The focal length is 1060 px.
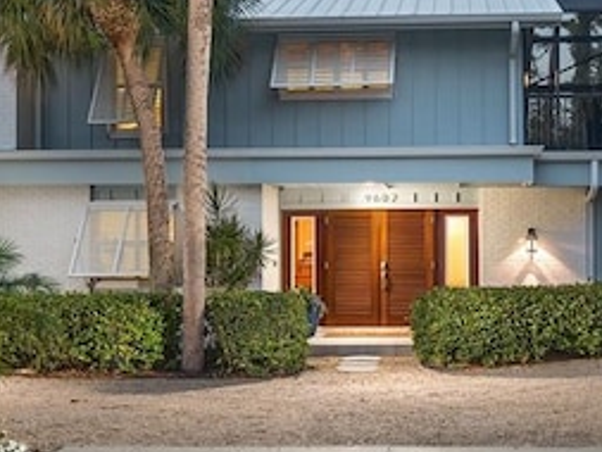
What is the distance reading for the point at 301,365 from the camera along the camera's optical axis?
520 inches

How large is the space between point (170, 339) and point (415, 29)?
6164mm

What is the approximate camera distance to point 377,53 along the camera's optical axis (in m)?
16.2

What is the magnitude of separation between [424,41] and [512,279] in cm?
417

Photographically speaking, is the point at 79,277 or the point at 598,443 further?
the point at 79,277

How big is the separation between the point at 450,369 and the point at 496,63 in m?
5.12

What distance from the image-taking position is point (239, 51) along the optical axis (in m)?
16.4

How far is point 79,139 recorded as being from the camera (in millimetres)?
17462

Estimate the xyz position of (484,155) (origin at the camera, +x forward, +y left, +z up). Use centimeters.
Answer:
(1534, -269, 103)

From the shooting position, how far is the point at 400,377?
12736 mm

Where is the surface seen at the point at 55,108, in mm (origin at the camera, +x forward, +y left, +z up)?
(17640, 3937, 1923)

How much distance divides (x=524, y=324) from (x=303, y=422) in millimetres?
4709

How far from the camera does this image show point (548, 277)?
1707 cm

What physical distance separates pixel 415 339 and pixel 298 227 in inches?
193

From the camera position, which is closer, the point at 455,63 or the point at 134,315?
the point at 134,315

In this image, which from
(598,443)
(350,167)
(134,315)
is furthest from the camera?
(350,167)

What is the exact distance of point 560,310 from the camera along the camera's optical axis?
13.4 m

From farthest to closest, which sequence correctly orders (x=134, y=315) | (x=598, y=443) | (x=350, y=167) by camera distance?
(x=350, y=167) > (x=134, y=315) > (x=598, y=443)

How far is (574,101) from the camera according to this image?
1607 centimetres

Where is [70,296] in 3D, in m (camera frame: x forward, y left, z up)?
(13.24, 2.76, -0.84)

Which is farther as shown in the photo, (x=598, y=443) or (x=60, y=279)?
(x=60, y=279)

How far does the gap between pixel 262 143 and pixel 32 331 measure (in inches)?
205

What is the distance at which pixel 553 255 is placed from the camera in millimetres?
17088
